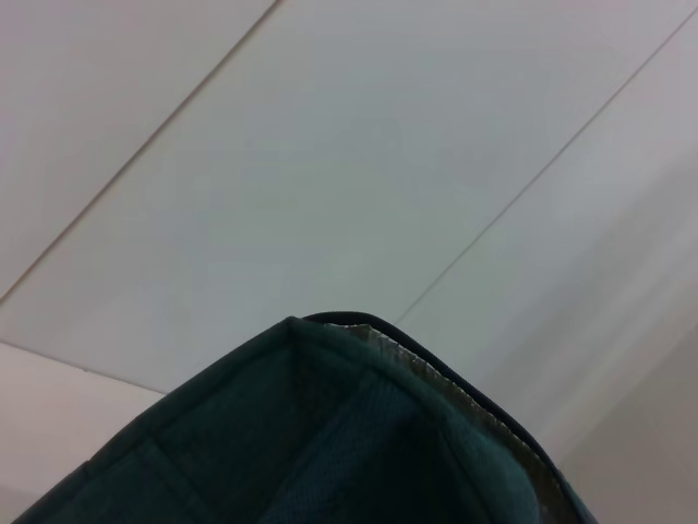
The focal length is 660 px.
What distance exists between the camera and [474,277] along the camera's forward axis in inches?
29.04

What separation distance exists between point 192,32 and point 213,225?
136mm

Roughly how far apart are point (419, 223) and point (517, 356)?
0.44 metres

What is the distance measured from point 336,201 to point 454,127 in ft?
0.40

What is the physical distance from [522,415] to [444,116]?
760 millimetres

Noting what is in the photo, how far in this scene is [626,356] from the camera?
1336mm

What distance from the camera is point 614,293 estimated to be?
1.05 m

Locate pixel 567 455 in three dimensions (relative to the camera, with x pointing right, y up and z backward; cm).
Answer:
(53.2, -45.0, -158.3)

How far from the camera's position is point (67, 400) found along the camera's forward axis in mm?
424

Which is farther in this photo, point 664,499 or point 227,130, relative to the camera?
point 664,499

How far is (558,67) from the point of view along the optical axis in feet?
1.93

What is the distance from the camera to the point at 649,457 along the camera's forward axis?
156.0 centimetres

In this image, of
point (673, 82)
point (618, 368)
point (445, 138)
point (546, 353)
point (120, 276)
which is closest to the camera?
point (120, 276)

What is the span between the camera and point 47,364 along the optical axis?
436mm

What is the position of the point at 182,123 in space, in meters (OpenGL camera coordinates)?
(-0.094, 0.084, -0.394)

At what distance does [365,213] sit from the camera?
55.0 cm
